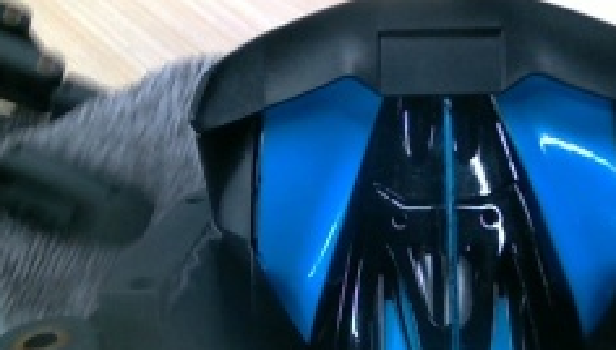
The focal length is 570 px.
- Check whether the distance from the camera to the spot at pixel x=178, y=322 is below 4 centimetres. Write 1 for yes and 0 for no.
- 0
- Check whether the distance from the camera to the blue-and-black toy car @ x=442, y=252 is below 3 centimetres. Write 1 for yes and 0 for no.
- 0
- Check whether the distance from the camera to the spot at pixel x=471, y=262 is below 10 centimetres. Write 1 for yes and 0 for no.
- 1
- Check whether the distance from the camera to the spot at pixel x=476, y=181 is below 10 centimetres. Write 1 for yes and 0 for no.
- 1
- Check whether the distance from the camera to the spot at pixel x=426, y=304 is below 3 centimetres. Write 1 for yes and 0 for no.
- 0
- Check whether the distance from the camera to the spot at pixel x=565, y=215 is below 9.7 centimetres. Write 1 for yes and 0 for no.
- 1
